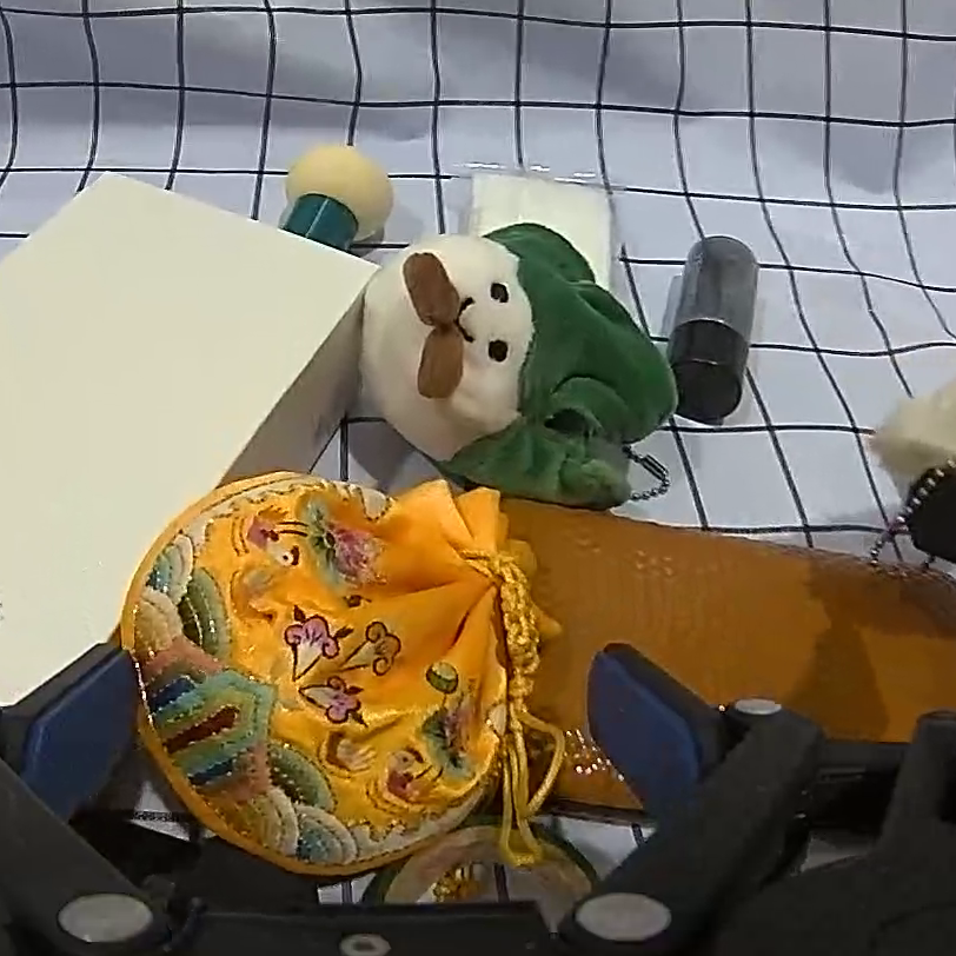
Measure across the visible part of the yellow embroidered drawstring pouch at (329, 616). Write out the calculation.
Real span ≈ 7.8 cm
Edges: (315, 476), (356, 874)
Span in the image = √((356 - 315)² + (874 - 476)²) = 400 px
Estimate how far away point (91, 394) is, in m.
0.195
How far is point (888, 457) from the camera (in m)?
0.175
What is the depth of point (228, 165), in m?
0.337
